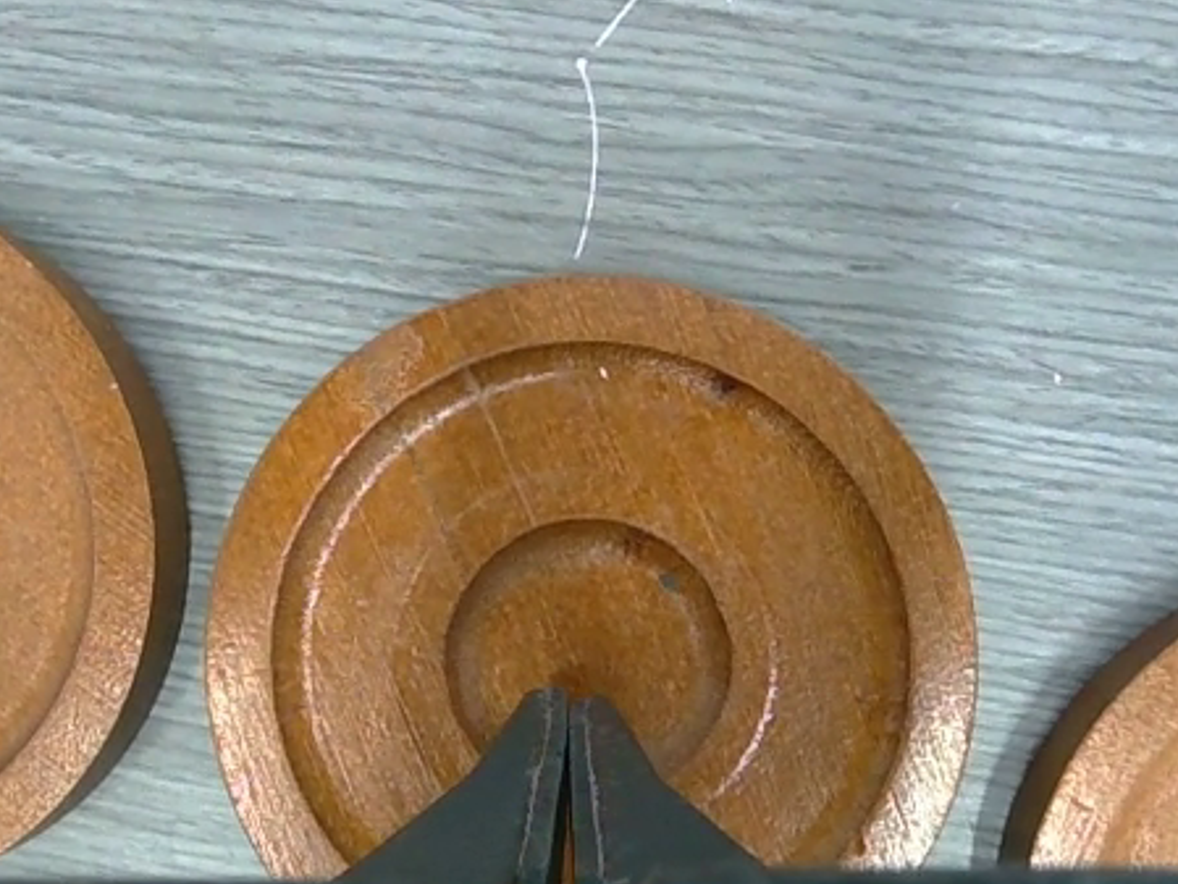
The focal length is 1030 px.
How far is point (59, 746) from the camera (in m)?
0.149
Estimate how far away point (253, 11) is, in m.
0.154
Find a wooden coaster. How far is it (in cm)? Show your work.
Pixel: (581, 483)
Endpoints: (217, 581), (964, 567)
Span in the image = √((964 − 217)² + (581 − 567)²) = 747 px
Physical span ≈ 10.4 cm
Distance = focal length × physical span ÷ span in the image = 1030 × 10.4 ÷ 747 = 14.3 cm
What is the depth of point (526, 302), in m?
0.142
